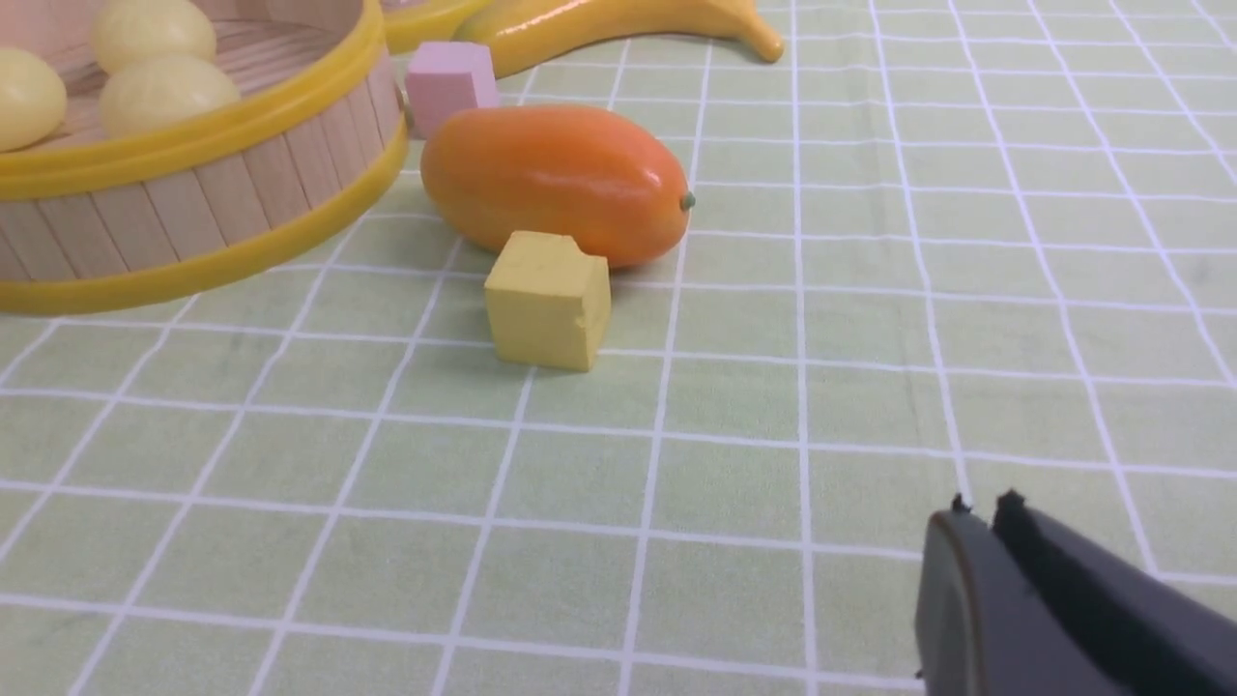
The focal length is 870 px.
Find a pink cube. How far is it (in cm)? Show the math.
Pixel: (448, 80)
Edges: (407, 94), (494, 76)
Span in pixels = √((494 − 407)² + (94 − 76)²) = 89 px
Physical span ≈ 4.3 cm
Distance = focal length × physical span / span in pixels = 870 × 4.3 / 89 = 42.0 cm
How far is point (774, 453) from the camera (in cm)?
28.2
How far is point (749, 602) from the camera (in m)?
0.243
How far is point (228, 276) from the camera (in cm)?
35.9
